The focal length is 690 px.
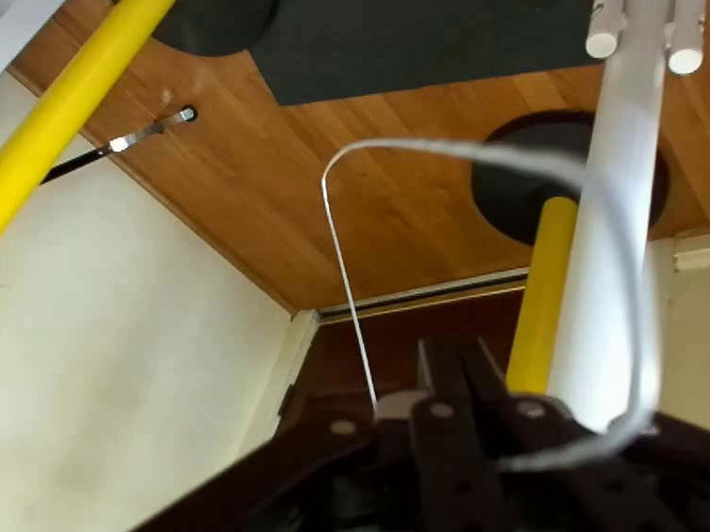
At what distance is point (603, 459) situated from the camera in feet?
0.343

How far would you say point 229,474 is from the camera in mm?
106

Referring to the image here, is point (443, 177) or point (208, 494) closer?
point (208, 494)

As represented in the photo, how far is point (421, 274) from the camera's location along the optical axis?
1.741 meters

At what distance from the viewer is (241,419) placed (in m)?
1.852

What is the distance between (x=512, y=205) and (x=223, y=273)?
0.886 m

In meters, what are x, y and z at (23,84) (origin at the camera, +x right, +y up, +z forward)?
(-0.769, 0.422, 1.595)

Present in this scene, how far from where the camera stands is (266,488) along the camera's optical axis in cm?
10.1

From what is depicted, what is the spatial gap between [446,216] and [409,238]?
133mm

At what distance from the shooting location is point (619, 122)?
45.5cm

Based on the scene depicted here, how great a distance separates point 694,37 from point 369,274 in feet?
4.468

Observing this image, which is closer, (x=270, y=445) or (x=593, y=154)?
(x=270, y=445)

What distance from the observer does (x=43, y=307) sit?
5.016 feet

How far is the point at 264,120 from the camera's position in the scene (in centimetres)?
147.1

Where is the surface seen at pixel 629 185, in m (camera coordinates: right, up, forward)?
(0.163, 0.048, 0.421)

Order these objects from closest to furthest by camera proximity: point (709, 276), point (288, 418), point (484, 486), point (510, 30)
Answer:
point (484, 486)
point (510, 30)
point (709, 276)
point (288, 418)

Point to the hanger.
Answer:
(475, 151)

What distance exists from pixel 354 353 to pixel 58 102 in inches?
38.30
